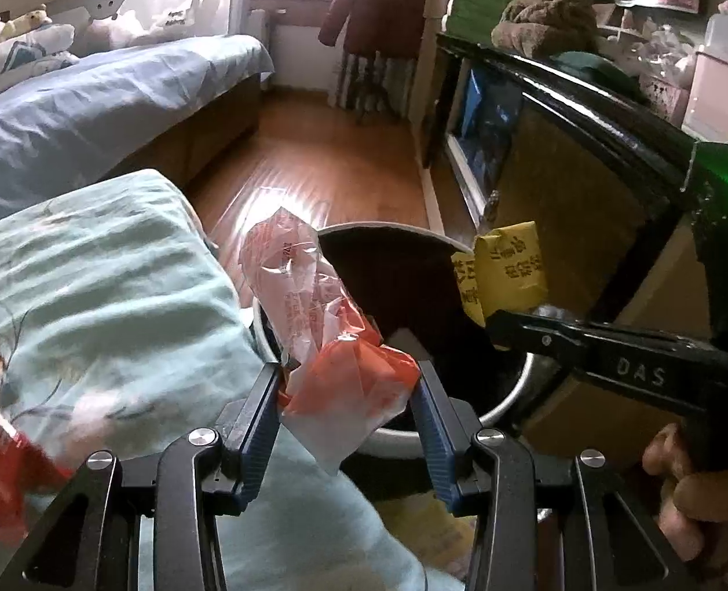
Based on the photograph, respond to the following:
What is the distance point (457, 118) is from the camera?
39.89 inches

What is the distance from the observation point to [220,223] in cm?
106.6

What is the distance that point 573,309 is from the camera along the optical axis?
353 millimetres

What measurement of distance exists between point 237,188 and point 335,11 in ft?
4.029

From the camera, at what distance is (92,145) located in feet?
1.740

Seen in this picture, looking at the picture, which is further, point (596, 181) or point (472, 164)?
point (472, 164)

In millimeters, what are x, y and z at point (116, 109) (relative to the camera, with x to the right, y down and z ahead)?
(-542, -407, 568)

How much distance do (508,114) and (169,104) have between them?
0.867 metres

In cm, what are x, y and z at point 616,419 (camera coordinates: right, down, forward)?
(29.4, 14.6, 32.1)

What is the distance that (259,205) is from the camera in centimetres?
117.3

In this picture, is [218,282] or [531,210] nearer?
[218,282]

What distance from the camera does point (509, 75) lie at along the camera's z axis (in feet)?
1.797

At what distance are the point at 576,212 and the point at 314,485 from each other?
0.385 metres

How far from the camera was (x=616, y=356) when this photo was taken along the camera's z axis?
0.103m

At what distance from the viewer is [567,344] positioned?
5.30 inches

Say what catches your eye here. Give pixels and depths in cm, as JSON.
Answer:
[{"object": "round black trash bin", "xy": [409, 270], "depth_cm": 33.4}, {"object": "teal-covered table", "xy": [90, 276], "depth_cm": 19.1}, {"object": "dark cabinet", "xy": [565, 160], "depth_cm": 37.1}]

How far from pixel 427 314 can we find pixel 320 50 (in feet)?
7.969

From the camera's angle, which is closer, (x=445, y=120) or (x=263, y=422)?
(x=263, y=422)
